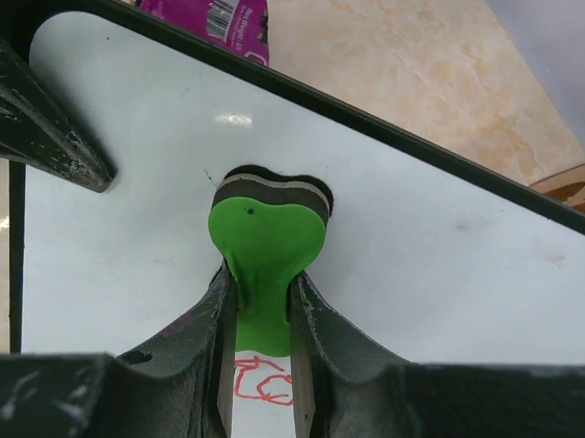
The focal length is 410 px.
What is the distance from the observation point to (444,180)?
0.436 feet

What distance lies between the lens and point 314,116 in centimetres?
12.4

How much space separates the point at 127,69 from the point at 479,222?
124 mm

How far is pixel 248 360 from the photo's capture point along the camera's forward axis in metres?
0.197

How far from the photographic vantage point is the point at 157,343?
82 mm

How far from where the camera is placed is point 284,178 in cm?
13.6

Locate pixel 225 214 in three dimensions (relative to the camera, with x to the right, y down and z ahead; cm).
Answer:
(-2.0, -0.1, 12.2)

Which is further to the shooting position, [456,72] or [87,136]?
[456,72]

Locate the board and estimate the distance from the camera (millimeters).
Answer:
[443,271], 154 millimeters

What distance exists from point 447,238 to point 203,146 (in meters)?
0.090

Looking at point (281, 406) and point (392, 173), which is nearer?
point (392, 173)

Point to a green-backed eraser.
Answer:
[261,245]

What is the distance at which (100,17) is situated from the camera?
0.367 ft

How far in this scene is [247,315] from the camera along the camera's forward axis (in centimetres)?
14.1

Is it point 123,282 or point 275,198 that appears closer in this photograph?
point 275,198

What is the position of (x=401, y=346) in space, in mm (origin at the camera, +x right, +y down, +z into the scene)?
(48, 56, 181)

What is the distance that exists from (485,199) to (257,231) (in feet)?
0.249

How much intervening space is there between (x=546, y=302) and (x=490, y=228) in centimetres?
4.6

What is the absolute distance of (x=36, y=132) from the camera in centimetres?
11.7
